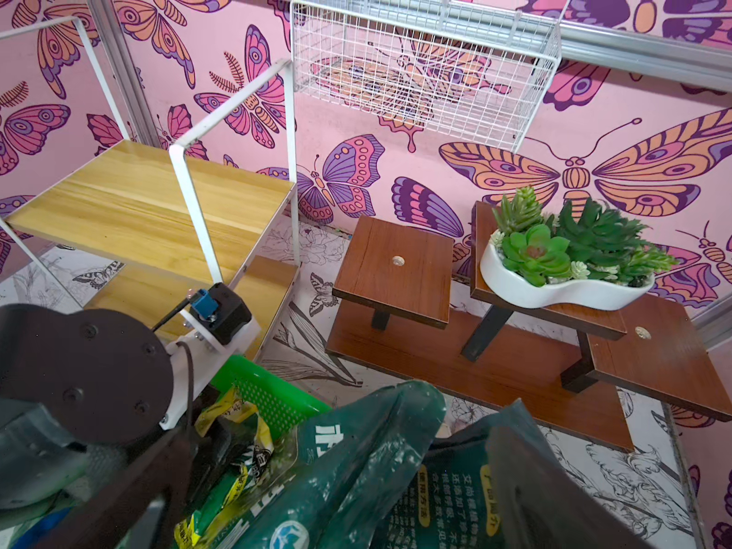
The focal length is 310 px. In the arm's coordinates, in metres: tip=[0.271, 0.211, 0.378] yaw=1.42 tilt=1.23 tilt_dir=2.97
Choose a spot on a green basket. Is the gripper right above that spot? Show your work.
Green basket: pixel (285, 406)
Spot straight below the gripper: (324, 524)
Gap right in the picture ≈ -0.050 m
Gap up in the picture ≈ 0.126 m
Picture right, in the arm's axes = (cos(yaw), sin(yaw)) = (cos(1.42), sin(1.42)) = (0.150, 0.989)
Picture up, in the arm's axes = (-sin(yaw), cos(yaw)) = (-0.989, 0.150)
Move = gap right × picture right + gap up × picture up = -0.050 × (0.150, 0.989) + 0.126 × (-0.989, 0.150) = (-0.132, -0.031) m
Goal = tip + move = (0.271, 0.211) + (-0.132, -0.031) = (0.139, 0.180) m
Length of the move = √((-0.132)² + (-0.031)²) = 0.136 m
Lined up (within 0.02 m)? 0.136 ≥ 0.02, so no
